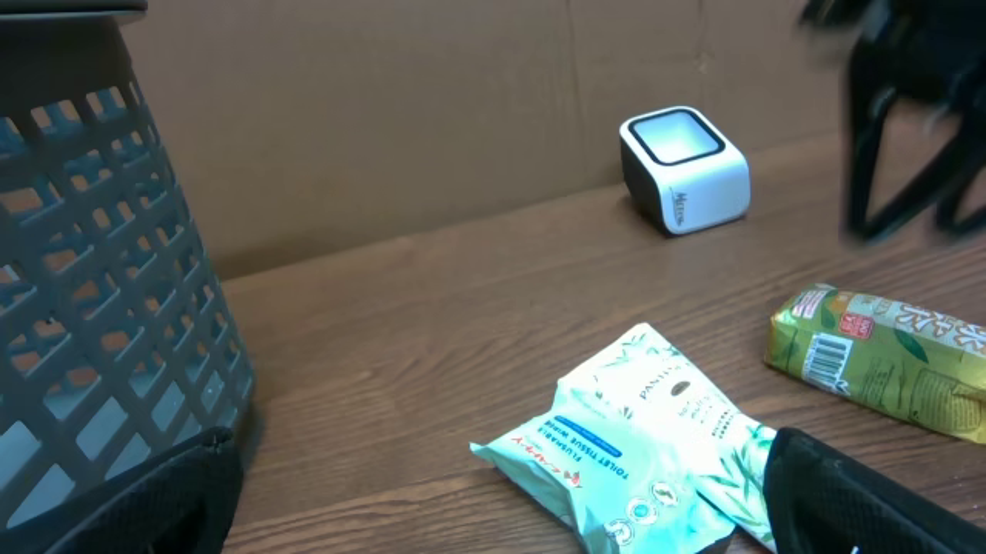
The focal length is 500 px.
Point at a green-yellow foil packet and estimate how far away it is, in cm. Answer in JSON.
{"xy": [882, 351], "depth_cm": 26.3}
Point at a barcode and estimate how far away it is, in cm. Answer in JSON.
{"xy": [826, 359], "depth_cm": 28.2}
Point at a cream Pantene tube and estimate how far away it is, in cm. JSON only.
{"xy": [638, 379], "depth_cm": 29.2}
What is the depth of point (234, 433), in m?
0.32
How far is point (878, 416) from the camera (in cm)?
27.0
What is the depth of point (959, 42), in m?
0.18
